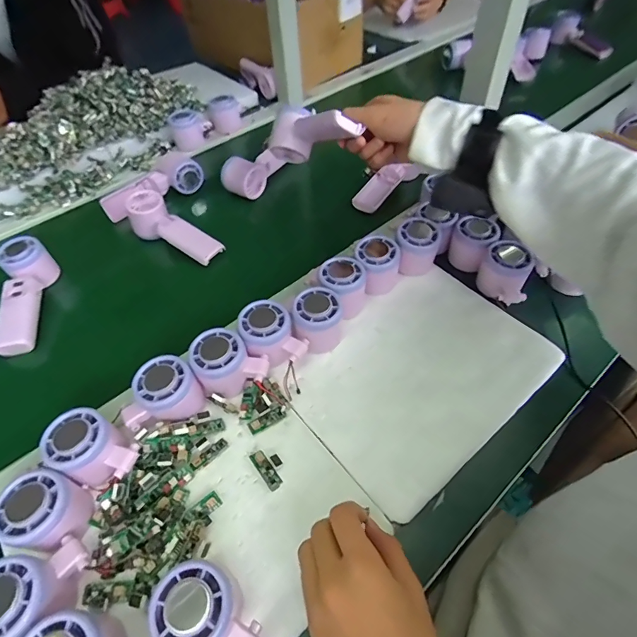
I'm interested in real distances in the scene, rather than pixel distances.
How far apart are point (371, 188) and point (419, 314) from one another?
0.766ft

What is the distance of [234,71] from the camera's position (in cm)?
94.3

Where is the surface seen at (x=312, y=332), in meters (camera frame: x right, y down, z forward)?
(-0.006, 0.015, 0.428)

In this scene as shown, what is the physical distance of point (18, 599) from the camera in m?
0.280

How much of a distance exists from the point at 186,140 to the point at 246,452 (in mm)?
614

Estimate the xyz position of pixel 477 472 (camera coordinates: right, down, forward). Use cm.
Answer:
(17.2, 16.7, 43.3)

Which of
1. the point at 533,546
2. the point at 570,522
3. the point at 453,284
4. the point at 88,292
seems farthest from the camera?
the point at 88,292

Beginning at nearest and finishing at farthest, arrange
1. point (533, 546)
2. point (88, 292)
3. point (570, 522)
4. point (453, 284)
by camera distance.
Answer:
point (570, 522) < point (533, 546) < point (453, 284) < point (88, 292)

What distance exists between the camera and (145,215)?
58.3cm

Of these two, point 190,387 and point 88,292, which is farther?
point 88,292

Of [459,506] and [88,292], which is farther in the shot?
[88,292]

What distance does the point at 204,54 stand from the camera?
3.306 ft

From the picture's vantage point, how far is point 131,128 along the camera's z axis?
0.729 m

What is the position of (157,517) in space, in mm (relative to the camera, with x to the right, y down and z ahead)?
(-135, 167, 336)

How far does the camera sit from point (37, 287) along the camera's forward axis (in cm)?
53.1

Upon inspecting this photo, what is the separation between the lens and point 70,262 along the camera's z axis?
620 millimetres

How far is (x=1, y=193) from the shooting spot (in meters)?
0.657

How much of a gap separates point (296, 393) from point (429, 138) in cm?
29.6

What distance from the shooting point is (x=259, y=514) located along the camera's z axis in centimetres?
36.0

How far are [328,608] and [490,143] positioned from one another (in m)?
0.416

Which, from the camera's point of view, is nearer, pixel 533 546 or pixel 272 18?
pixel 533 546

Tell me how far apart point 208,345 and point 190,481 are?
128 millimetres

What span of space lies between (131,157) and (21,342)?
409mm
